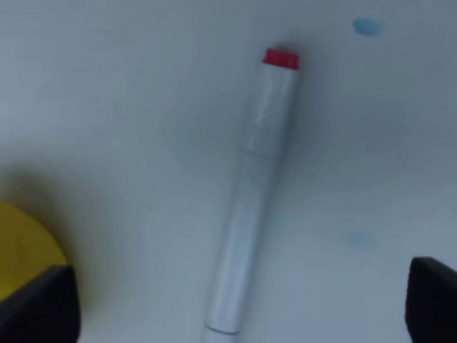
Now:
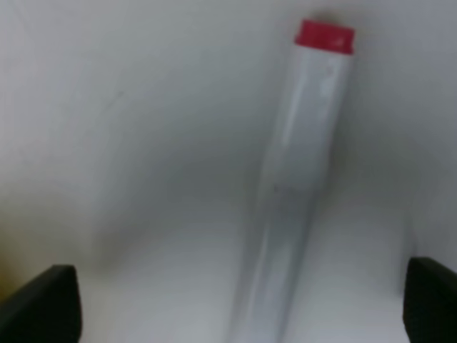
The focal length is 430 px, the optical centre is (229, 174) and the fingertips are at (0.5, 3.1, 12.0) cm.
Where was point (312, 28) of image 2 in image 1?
[272, 53]
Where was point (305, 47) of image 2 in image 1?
[269, 65]
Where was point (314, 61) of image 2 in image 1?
[274, 74]
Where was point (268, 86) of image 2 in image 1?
[244, 89]
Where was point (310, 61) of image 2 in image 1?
[271, 74]
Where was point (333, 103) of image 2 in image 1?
[286, 101]
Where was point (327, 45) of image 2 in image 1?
[282, 64]
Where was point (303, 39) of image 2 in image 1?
[267, 60]
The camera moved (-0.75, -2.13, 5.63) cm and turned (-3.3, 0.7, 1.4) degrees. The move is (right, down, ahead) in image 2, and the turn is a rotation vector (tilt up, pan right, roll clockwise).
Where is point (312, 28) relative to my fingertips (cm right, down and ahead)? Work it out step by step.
Same point in image 1: (272, 53)
Lens distortion: small
Without the rotation = (272, 53) rotated by (3.3, -0.7, -1.4) degrees = (264, 25)
Disparity in x = 264 - 312 = -48 px
Pixels from centre = 264 - 229 = 35 px
Depth = (focal length · move right - pixels from centre · move ahead) / disparity = (430 · (-0.75) - 35 · 5.63) / (-48) = (-322.5 - 197.05) / (-48) = -519.55 / (-48) = 10.8 cm
Right of the camera = (x - centre x) · depth / focal length = (312 - 229) · 10.8 / 430 = 2.1 cm
Down from the camera = (y - centre y) · depth / focal length = (28 - 174) · 10.8 / 430 = -3.7 cm
From the fingertips = (right, down, depth) - fingertips = (2.1, -3.7, 10.8) - (0.5, 3.1, 12.0) = (1.6, -6.8, -1.2) cm
Is that point where the fingertips would close? no
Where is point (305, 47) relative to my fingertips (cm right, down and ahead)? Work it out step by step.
Same point in image 1: (269, 65)
Lens distortion: small
Without the rotation = (269, 65) rotated by (3.3, -0.7, -1.4) degrees = (261, 37)
Disparity in x = 261 - 305 = -44 px
Pixels from centre = 261 - 229 = 32 px
Depth = (focal length · move right - pixels from centre · move ahead) / disparity = (430 · (-0.75) - 32 · 5.63) / (-44) = (-322.5 - 180.16) / (-44) = -502.66 / (-44) = 11.4 cm
Right of the camera = (x - centre x) · depth / focal length = (305 - 229) · 11.4 / 430 = 2.0 cm
Down from the camera = (y - centre y) · depth / focal length = (47 - 174) · 11.4 / 430 = -3.4 cm
From the fingertips = (right, down, depth) - fingertips = (2.0, -3.4, 11.4) - (0.5, 3.1, 12.0) = (1.5, -6.5, -0.6) cm
Is that point where the fingertips would close? no
